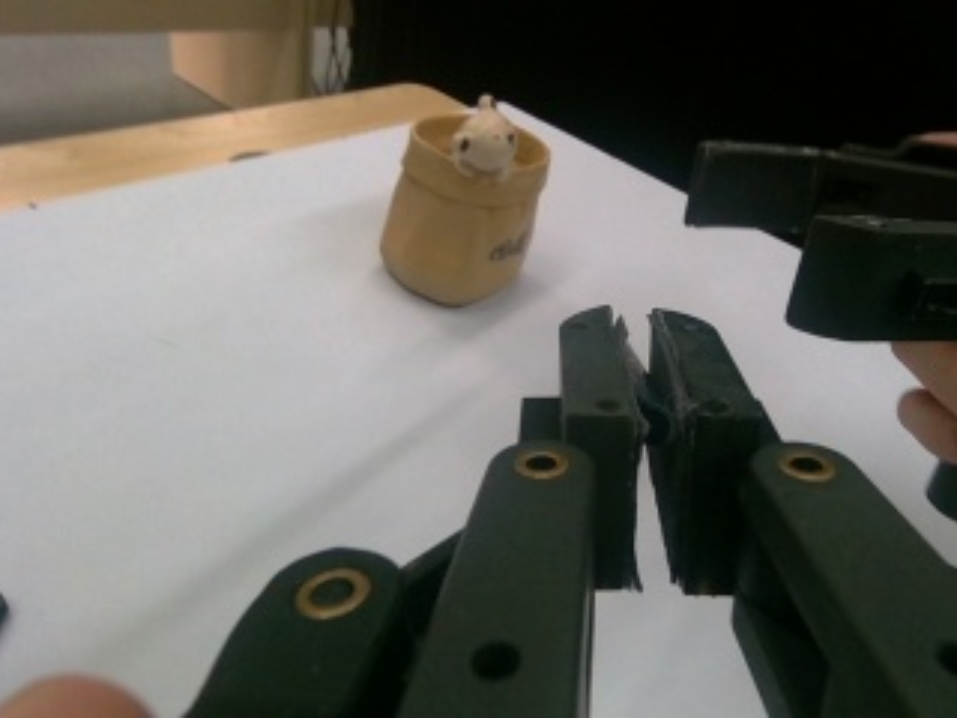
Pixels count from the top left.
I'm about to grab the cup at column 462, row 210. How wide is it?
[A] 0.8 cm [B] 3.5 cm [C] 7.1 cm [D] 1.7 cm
C
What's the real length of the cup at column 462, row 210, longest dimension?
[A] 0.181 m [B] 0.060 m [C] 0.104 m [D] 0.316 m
C
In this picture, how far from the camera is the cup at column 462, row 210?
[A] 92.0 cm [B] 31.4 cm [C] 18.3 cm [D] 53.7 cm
B
